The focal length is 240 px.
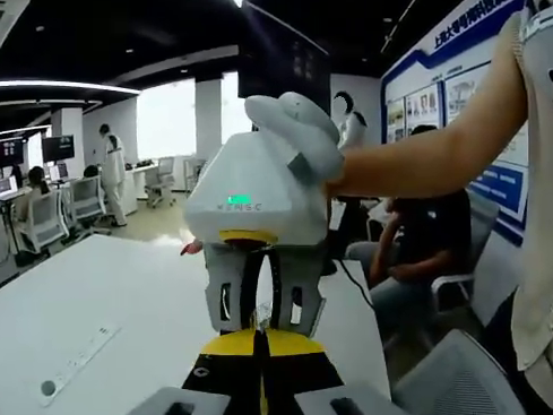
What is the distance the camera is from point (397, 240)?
125.5cm

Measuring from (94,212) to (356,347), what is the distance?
10.773 feet

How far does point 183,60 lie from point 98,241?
4.046 metres

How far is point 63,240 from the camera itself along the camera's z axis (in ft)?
6.542

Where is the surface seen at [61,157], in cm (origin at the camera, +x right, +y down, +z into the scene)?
(-303.0, -76.2, 231.5)

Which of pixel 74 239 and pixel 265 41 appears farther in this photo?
pixel 74 239

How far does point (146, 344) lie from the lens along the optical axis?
38.2 cm

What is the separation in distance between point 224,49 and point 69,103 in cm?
444.5

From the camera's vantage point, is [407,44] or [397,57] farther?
[397,57]

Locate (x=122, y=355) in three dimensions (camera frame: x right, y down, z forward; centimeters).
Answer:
(-30.4, 29.5, 33.5)

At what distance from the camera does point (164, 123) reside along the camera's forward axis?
4.835 metres

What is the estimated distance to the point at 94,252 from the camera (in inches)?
29.47

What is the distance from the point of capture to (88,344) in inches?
13.09

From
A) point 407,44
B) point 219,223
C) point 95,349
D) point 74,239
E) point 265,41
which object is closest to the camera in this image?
point 219,223

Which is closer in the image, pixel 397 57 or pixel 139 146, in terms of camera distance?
pixel 397 57

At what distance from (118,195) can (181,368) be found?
3485mm

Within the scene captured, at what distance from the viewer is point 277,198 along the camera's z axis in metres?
0.100

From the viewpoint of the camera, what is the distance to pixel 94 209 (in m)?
2.463

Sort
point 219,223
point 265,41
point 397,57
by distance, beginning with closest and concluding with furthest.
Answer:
1. point 219,223
2. point 265,41
3. point 397,57

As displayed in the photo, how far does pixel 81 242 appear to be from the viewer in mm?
827

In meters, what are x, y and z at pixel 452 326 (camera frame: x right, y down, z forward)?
(0.979, 0.624, 0.915)

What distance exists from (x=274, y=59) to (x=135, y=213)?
402.7 centimetres

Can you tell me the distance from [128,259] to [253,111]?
2.762 feet
